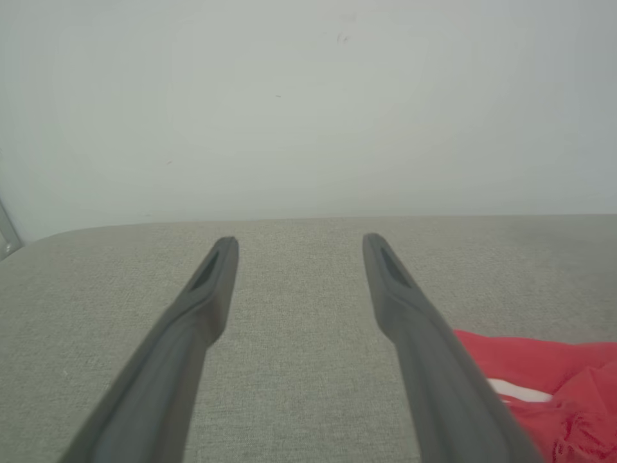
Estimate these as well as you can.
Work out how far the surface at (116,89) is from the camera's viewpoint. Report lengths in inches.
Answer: About 20.6 in from the camera.
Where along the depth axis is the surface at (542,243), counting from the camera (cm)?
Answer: Close to 41.8 cm.
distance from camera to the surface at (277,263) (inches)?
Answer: Somewhere near 14.7 in.
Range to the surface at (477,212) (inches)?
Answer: It's roughly 27.5 in from the lens.
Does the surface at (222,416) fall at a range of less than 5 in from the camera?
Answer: no
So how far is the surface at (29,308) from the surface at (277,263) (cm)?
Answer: About 25.4 cm, straight-line.
